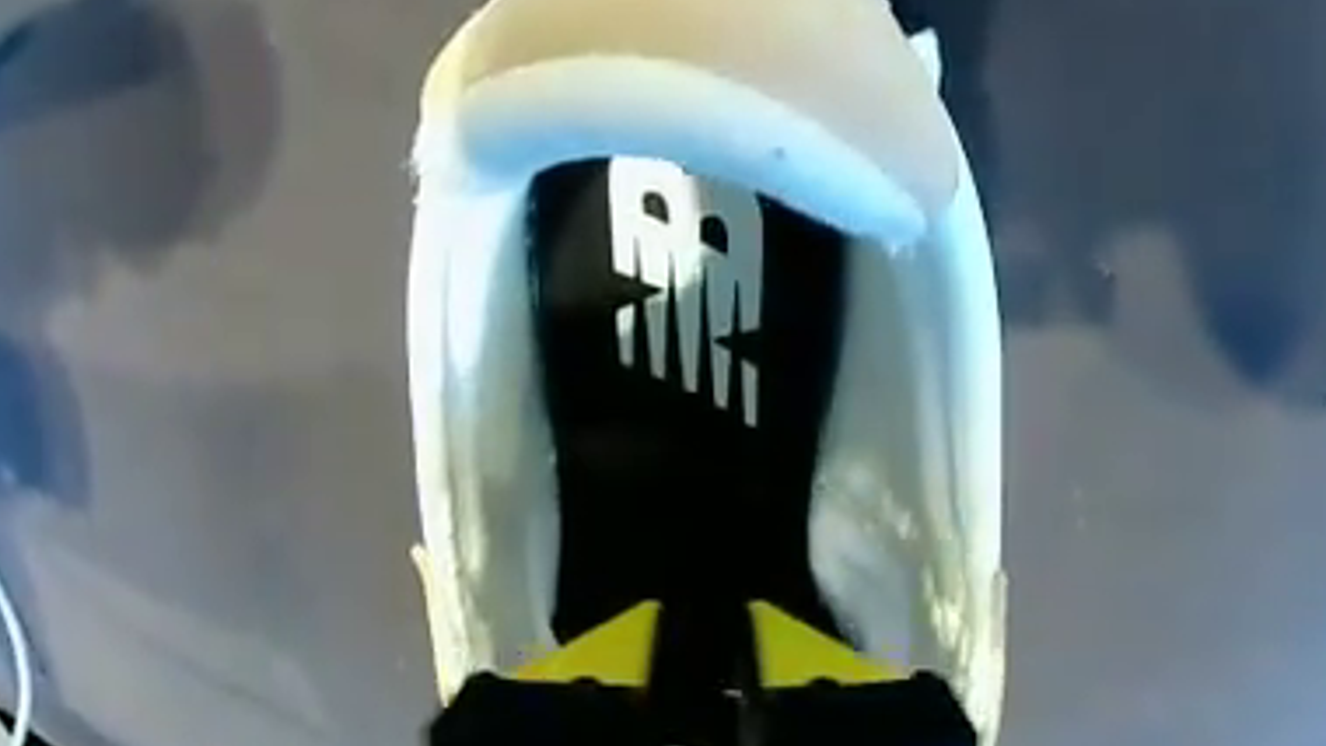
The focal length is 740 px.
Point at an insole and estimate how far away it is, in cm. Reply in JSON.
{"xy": [683, 295], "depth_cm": 13.6}
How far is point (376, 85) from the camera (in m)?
0.170
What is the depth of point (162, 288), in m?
0.199
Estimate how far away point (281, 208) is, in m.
0.185
